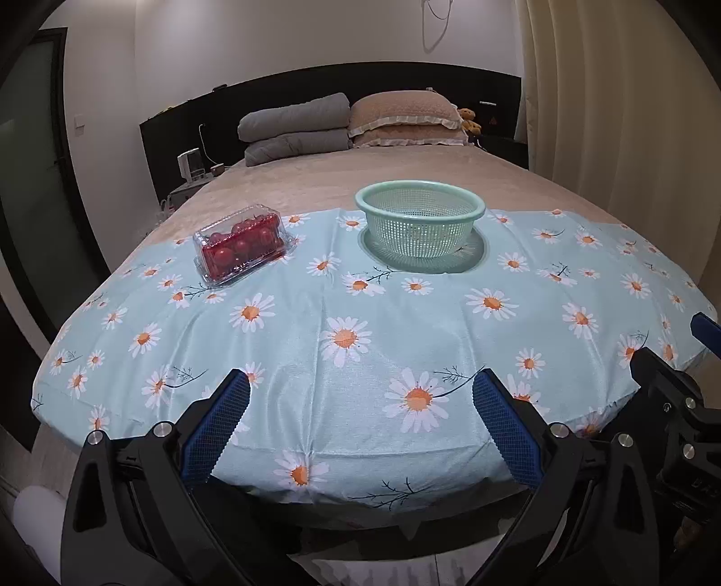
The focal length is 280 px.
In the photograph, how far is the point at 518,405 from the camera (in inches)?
3.15

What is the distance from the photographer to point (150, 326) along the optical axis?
1.070ft

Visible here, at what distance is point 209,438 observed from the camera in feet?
0.239

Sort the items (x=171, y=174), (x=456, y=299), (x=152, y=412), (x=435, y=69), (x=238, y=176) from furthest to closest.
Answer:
(x=171, y=174) → (x=435, y=69) → (x=238, y=176) → (x=456, y=299) → (x=152, y=412)

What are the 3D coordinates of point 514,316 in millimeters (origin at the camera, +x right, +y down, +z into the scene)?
(185, 27, 295)

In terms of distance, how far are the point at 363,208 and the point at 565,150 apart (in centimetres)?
158.8

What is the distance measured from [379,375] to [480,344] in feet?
0.369

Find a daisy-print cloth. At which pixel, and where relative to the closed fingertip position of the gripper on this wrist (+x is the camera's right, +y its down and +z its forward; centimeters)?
(361,343), offset (0.2, 1.7, 15.5)

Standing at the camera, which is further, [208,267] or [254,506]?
[208,267]

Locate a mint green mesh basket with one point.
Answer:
(420, 221)

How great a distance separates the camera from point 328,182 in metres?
0.787

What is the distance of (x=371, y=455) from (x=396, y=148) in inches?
54.91

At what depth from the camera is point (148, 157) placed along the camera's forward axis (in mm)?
1597

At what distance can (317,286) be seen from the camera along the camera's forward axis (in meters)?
0.368

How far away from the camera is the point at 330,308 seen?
33.0 cm

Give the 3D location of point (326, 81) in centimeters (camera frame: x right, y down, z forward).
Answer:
(-22.1, -143.2, 146.6)

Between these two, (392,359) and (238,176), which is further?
(238,176)

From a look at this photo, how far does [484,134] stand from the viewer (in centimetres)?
165.0

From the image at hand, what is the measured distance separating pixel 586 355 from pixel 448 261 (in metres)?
0.244
